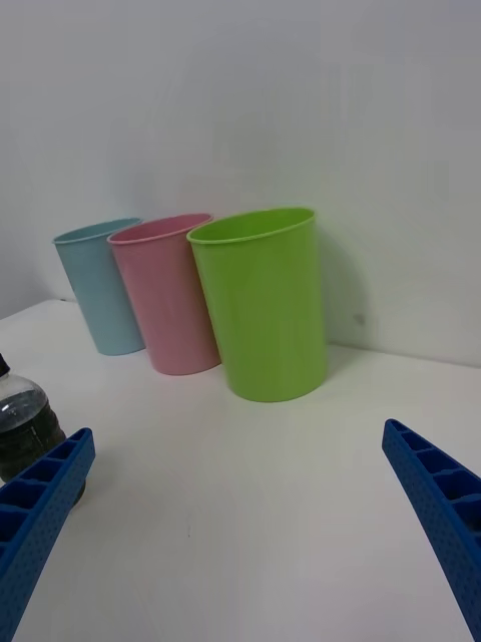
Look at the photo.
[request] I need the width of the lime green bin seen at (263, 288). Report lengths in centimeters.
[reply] It's about 14.1 centimeters across.
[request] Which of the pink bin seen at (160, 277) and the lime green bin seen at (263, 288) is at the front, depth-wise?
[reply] The lime green bin, it seems.
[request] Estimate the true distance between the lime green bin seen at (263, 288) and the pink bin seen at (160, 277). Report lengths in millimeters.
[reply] Best guess: 170 millimeters.
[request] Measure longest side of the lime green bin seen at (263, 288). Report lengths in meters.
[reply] It's about 0.261 meters long.
